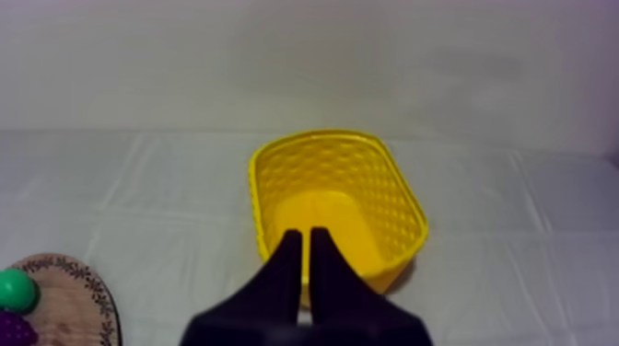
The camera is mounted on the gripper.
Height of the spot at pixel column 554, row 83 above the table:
139 mm.
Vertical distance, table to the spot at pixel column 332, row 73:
109 mm.
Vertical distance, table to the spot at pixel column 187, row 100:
58 mm.
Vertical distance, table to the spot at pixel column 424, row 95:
82 mm.
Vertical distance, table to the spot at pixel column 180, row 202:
0 mm.
